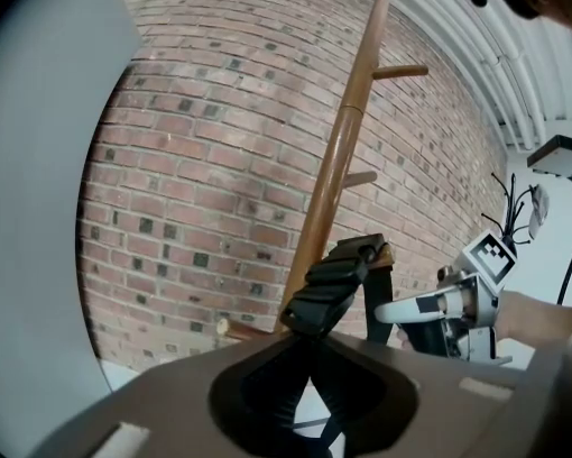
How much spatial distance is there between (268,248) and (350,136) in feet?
1.248

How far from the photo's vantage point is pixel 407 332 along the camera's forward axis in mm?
154

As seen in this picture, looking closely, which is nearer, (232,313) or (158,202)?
(158,202)

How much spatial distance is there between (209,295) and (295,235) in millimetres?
323

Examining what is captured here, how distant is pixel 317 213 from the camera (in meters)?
0.179

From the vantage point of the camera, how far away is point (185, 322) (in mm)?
467

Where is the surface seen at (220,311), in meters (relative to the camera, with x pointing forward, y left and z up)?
(0.487, 0.215, -0.256)

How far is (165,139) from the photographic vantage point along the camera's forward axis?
403 millimetres

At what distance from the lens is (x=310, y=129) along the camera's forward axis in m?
0.474

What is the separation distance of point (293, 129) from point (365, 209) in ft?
1.123

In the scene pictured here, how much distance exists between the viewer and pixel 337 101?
47.6 cm

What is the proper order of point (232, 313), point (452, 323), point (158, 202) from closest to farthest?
point (452, 323) → point (158, 202) → point (232, 313)

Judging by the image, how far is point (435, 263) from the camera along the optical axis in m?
0.662

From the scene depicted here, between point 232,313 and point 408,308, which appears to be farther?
point 232,313

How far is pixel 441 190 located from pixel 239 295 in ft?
3.207

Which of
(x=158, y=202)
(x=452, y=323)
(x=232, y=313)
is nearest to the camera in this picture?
(x=452, y=323)

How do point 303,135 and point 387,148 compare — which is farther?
point 387,148

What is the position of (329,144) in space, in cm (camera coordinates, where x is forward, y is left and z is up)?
(18.5, -4.8, 10.0)

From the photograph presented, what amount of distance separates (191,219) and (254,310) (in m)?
0.334

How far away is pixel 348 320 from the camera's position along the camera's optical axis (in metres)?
0.567

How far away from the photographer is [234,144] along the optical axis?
0.443m

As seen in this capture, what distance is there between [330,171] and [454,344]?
10.70 inches

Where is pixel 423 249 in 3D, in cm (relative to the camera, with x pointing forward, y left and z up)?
(62.6, -63.2, -8.1)
